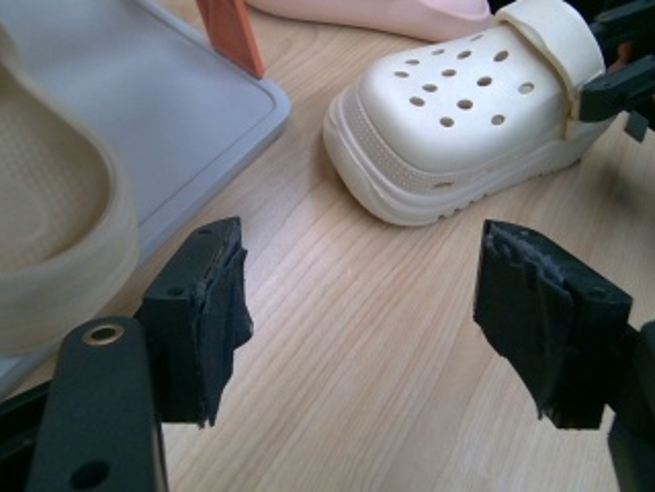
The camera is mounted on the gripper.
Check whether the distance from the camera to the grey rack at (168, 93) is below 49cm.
Yes.

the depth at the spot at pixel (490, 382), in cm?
23.8cm.

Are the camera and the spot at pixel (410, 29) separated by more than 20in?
No.

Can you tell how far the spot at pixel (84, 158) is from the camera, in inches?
6.3in.

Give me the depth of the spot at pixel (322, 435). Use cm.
19.5cm.

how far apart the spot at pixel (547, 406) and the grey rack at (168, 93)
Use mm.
246mm.

